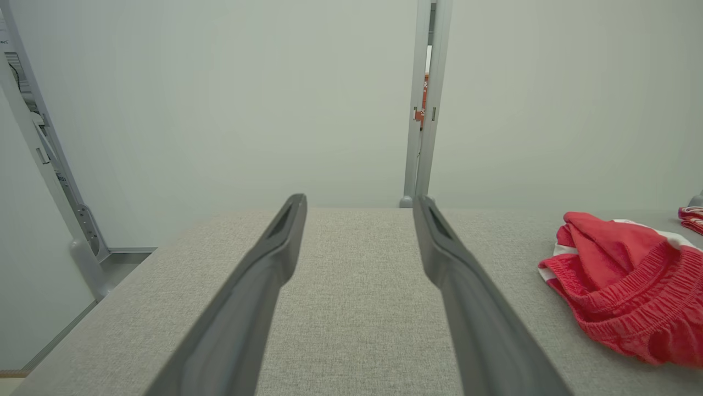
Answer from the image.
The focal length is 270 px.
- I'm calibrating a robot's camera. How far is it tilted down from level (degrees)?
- 28°
